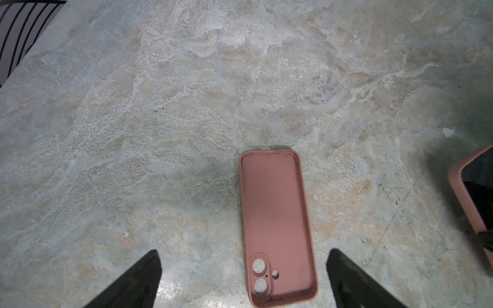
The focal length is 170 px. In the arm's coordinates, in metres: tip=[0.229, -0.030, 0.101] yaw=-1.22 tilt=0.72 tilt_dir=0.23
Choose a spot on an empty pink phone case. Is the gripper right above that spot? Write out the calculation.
Empty pink phone case: at (277, 226)
Where the gripper would land: (231, 232)
Gap right in the image ~ 0.052 m
Gap up in the image ~ 0.005 m
Image right, in the arm's axes = (cos(yaw), sin(yaw)) = (cos(-1.22), sin(-1.22)) = (0.344, -0.939)
Image up, in the arm's axes = (-sin(yaw), cos(yaw)) = (0.939, 0.344)
Move = gap right * image right + gap up * image up = 0.052 * (0.344, -0.939) + 0.005 * (0.939, 0.344) = (0.023, -0.047) m
New position = tip + move = (0.229, -0.030) + (0.023, -0.047) = (0.252, -0.077) m
Distance to move = sqrt(0.023**2 + (-0.047)**2) = 0.052 m
Lined up (within 0.02 m)? 0.052 >= 0.02, so no
